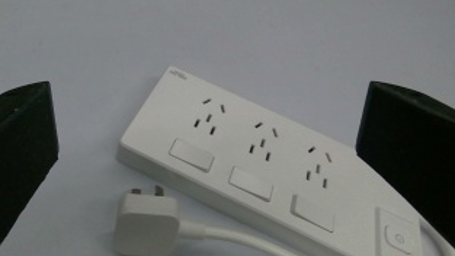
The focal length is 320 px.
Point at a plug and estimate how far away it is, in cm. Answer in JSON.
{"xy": [146, 226], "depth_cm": 17.9}
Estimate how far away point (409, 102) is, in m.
0.079
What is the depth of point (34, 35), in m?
0.290
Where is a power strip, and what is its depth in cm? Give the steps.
Position in the image: (274, 168)
Edge pixels: (141, 107), (421, 247)
Size in the image = sqrt((421 - 141)**2 + (247 - 107)**2) = 313 px
Real size ~ 21.2 cm
Depth = focal length * real size / size in the image = 320 * 21.2 / 313 = 21.7 cm
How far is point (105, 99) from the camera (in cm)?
26.2
